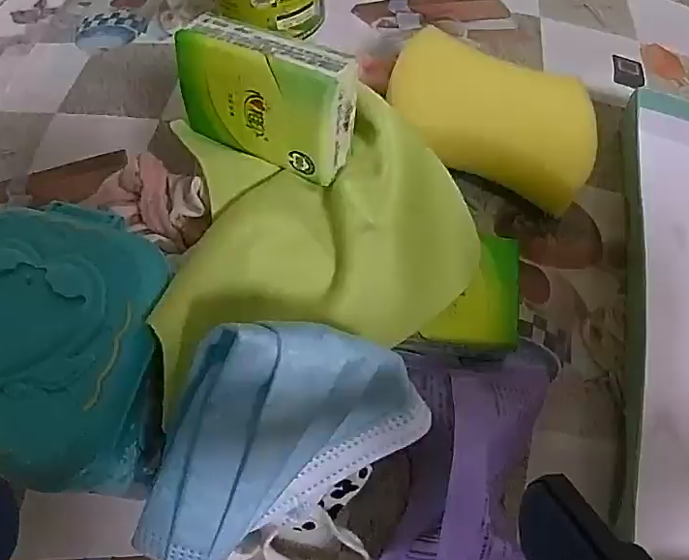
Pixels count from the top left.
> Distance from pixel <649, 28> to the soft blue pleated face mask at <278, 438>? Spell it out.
Thirty-five centimetres.
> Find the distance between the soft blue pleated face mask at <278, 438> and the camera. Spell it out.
Fifteen centimetres.
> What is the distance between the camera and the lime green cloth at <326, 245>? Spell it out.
Twenty centimetres.
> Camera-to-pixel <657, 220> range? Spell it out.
Twenty-seven centimetres.
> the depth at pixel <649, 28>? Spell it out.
Thirty-three centimetres.
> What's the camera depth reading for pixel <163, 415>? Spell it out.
Sixteen centimetres.
